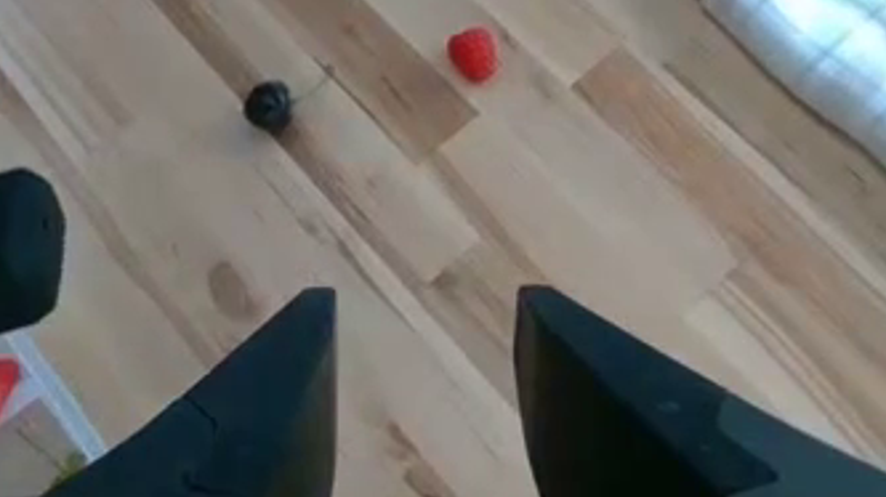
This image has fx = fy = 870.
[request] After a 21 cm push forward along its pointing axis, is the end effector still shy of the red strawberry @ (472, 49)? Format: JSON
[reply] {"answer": true}
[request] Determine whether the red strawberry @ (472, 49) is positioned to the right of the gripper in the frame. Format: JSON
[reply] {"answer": true}
